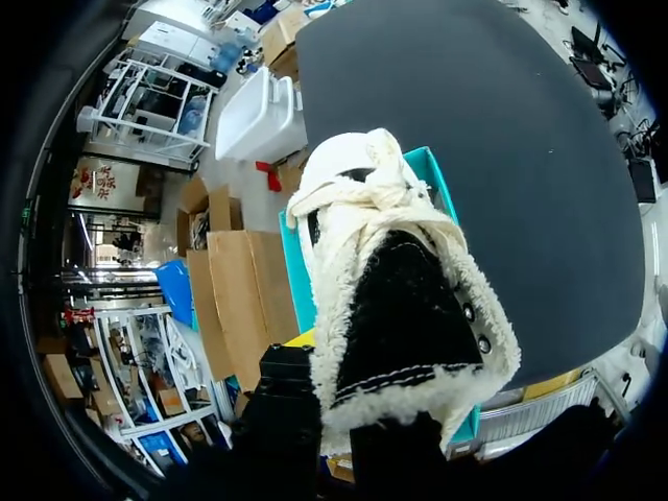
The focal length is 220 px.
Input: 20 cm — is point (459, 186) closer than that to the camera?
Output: no
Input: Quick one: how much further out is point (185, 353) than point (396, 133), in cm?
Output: approx. 57.9 cm
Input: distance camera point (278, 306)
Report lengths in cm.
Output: approx. 64.5 cm
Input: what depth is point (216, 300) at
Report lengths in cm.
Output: approx. 51.9 cm
